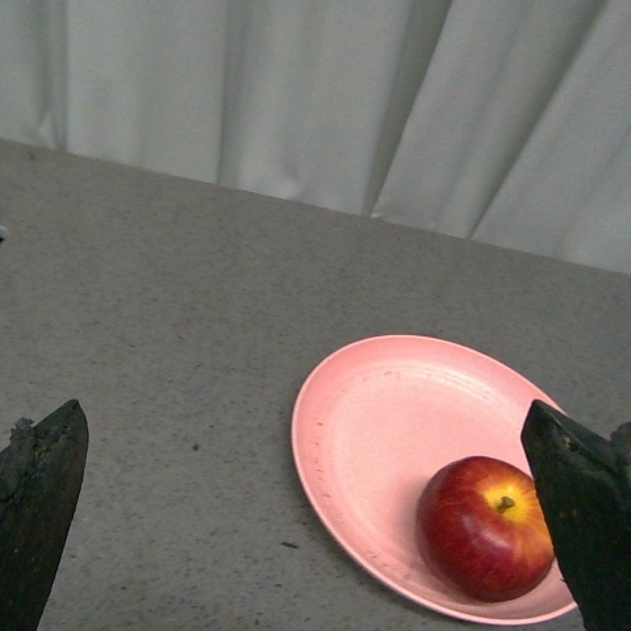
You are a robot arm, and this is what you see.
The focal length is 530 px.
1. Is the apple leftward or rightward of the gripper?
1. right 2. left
1.
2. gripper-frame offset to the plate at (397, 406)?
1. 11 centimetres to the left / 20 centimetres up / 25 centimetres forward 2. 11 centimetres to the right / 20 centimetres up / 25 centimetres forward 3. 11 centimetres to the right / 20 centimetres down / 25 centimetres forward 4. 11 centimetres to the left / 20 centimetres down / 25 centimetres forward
3.
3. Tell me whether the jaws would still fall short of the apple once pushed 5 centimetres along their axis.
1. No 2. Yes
2.
